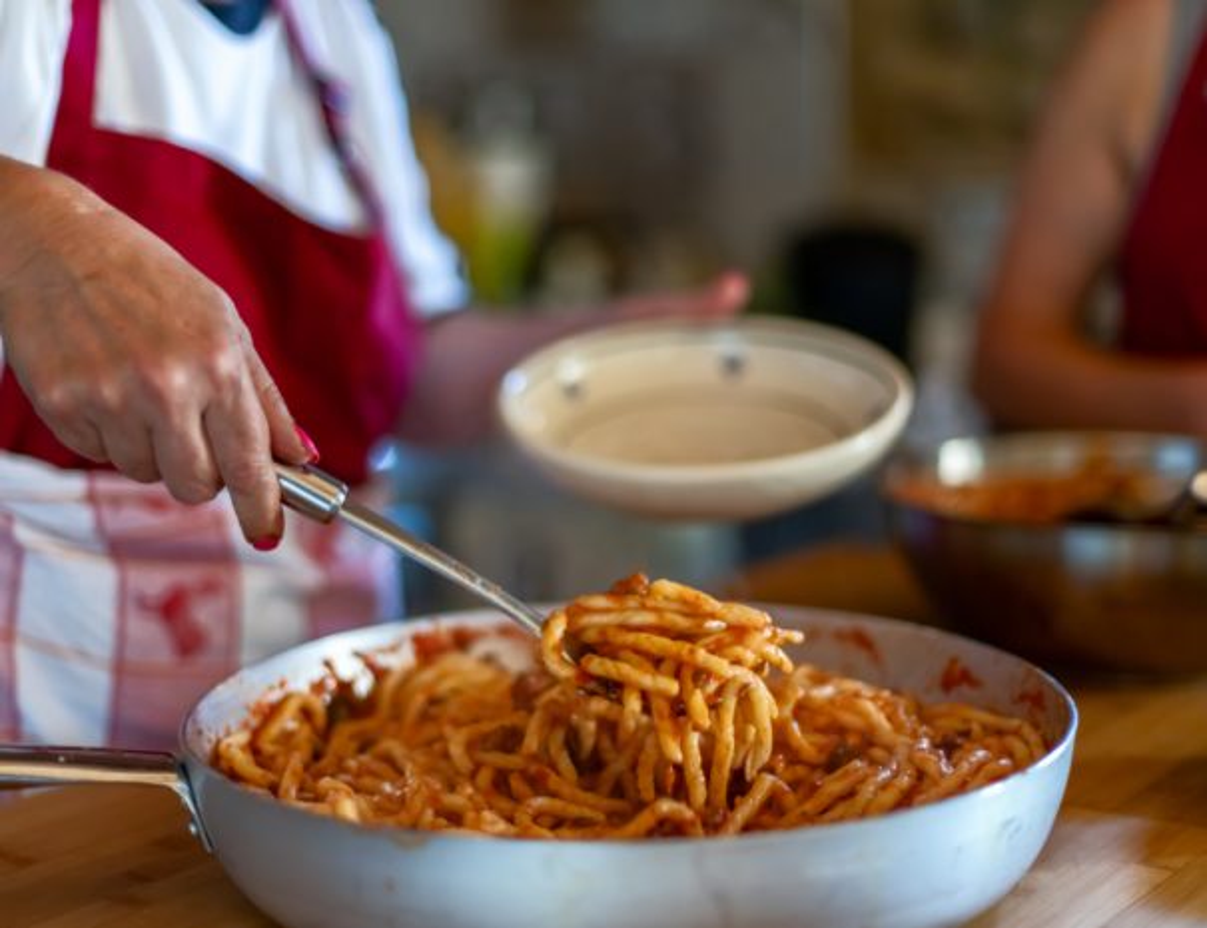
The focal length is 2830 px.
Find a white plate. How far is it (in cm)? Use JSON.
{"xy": [707, 416], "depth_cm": 150.9}
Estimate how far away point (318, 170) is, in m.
1.487
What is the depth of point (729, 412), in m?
1.509
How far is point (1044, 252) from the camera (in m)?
1.832
